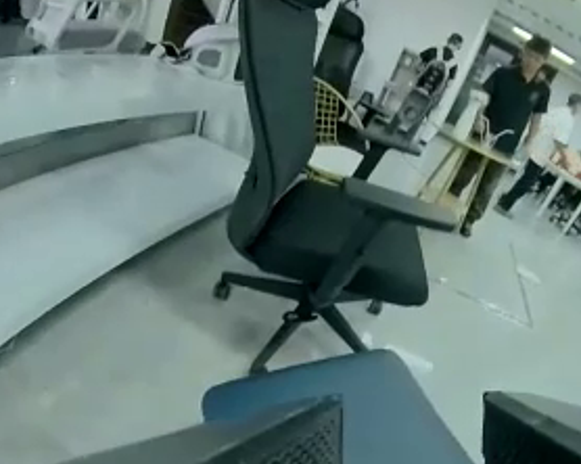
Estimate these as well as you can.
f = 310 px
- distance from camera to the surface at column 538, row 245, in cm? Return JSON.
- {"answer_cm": 254.9}
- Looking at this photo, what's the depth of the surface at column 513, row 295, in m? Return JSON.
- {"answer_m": 1.654}
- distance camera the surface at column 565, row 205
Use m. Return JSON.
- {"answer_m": 3.695}
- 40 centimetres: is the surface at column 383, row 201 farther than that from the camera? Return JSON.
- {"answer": true}
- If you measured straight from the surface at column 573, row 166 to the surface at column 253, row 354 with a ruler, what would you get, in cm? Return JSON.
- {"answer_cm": 494.4}
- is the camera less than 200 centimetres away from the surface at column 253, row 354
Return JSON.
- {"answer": true}
